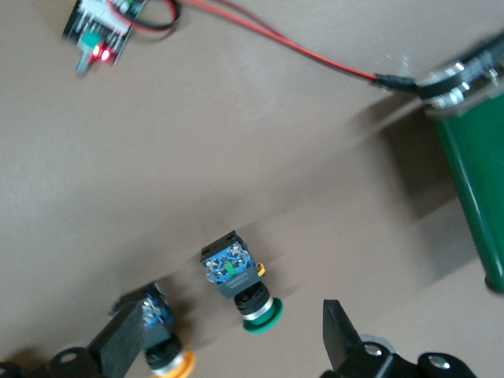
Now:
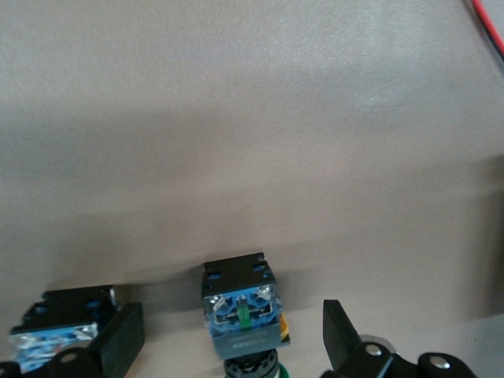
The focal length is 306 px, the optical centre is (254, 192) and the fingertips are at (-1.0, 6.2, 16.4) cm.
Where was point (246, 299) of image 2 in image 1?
[226, 257]
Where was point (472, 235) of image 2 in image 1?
[374, 168]
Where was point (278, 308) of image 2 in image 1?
[247, 256]
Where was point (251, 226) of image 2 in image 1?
[219, 216]
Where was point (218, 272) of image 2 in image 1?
[208, 249]
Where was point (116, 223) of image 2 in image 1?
[144, 241]
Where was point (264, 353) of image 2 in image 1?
[254, 288]
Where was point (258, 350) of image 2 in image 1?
[248, 285]
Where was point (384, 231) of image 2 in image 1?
[308, 189]
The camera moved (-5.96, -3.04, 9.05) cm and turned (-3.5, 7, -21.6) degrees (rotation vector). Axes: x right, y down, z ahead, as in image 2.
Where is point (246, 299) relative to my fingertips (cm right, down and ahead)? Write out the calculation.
Same point in image 1: (226, 257)
Lens distortion: small
With the camera's turn undone = (226, 257) rotated by (3.5, -7, 21.6) degrees = (170, 217)
Shift in y = 217 - 299 = -82 px
Pixels from centre = 217 - 192 = 25 px
Depth = (focal length * move down - pixels from centre * move ahead) / shift = (306 * (-3.04) - 25 * 9.05) / (-82) = (-930.24 - 226.25) / (-82) = -1156.49 / (-82) = 14.1 cm
Right of the camera = (x - centre x) * depth / focal length = (246 - 254) * 14.1 / 306 = -0.4 cm
Down from the camera = (y - centre y) * depth / focal length = (299 - 192) * 14.1 / 306 = 4.9 cm
From the fingertips = (right, down, depth) - fingertips = (-0.4, 4.9, 14.1) - (-1.0, 6.2, 16.4) = (0.6, -1.3, -2.3) cm
Would the fingertips close on that exact spot? maybe
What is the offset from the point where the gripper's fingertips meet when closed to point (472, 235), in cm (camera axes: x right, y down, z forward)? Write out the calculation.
Same point in image 1: (374, 168)
Lens distortion: small
With the camera's turn undone = (374, 168) rotated by (3.5, -7, 21.6) degrees = (337, 188)
Shift in x = 337 - 472 = -135 px
Pixels from centre = 337 - 254 = 83 px
Depth = (focal length * move right - pixels from centre * move ahead) / shift = (306 * (-5.96) - 83 * 9.05) / (-135) = (-1823.76 - 751.15) / (-135) = -2574.91 / (-135) = 19.1 cm
Right of the camera ≈ 13.8 cm
Down from the camera ≈ 2.7 cm
From the fingertips = (right, down, depth) - fingertips = (13.8, 2.7, 19.1) - (-1.0, 6.2, 16.4) = (14.8, -3.5, 2.7) cm
Would the fingertips close on that exact spot? no
